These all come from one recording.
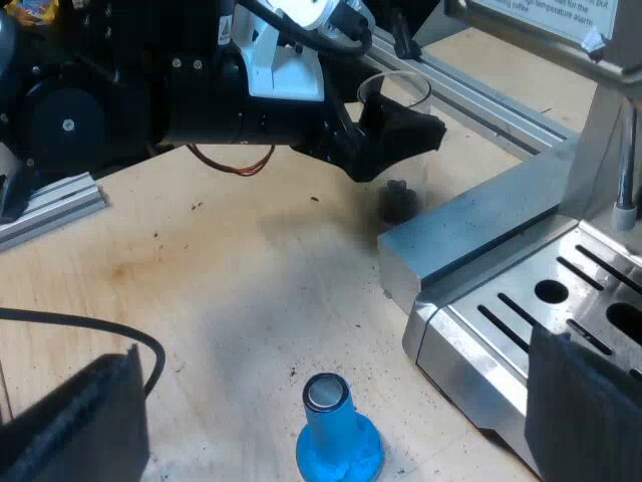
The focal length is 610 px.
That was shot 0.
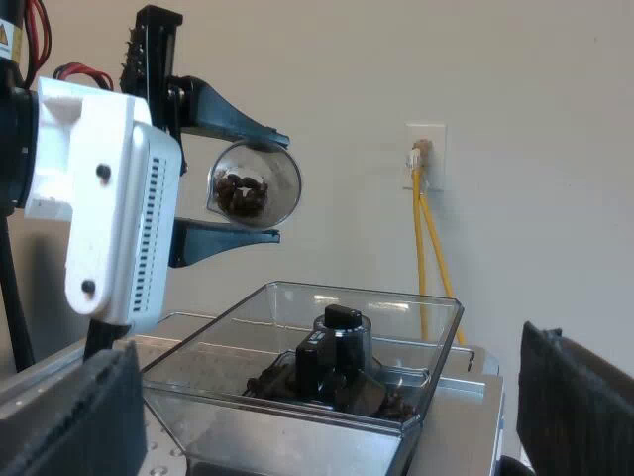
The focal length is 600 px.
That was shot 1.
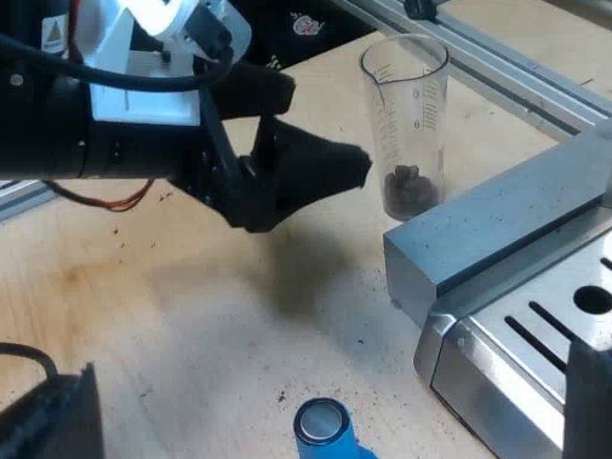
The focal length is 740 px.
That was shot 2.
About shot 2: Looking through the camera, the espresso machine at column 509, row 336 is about thirteen inches away.
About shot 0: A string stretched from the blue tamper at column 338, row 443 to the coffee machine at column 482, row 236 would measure seven inches.
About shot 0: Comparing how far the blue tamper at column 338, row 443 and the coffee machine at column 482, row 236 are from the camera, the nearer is the blue tamper.
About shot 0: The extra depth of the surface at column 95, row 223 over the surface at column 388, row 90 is four inches.
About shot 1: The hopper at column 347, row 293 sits sixteen inches from the camera.
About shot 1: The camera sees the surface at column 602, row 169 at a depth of forty inches.
